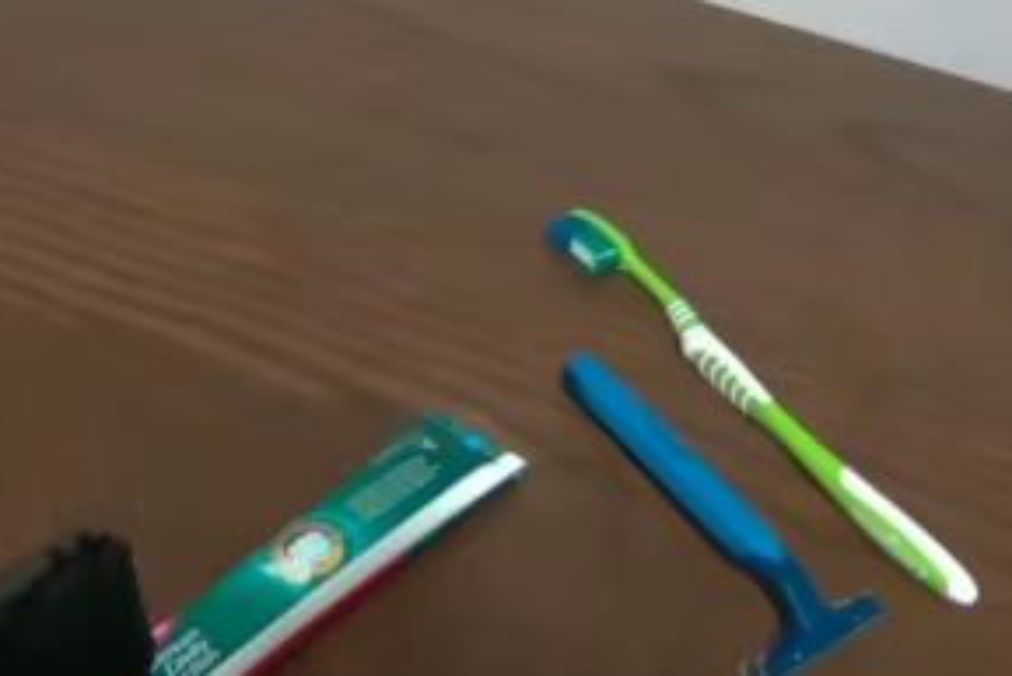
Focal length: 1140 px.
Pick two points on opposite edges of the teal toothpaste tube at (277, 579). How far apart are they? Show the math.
Actual size ≈ 2.1 cm
Endpoints: (254, 551), (313, 624)
Size in the image = sqrt((313 - 254)^2 + (624 - 551)^2) = 94 px
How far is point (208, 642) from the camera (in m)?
0.232
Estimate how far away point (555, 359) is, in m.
0.357
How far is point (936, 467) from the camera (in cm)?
35.8
